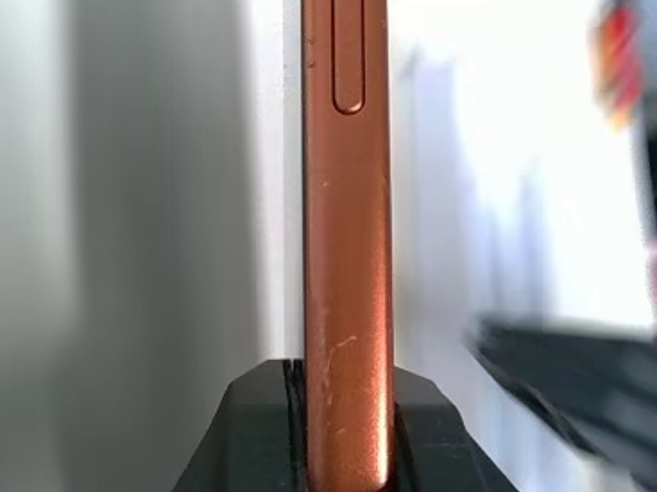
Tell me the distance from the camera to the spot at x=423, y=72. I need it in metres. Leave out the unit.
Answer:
0.295
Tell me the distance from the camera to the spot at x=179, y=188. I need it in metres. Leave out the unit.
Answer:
0.154
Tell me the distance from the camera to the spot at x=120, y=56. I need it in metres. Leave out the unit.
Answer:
0.146
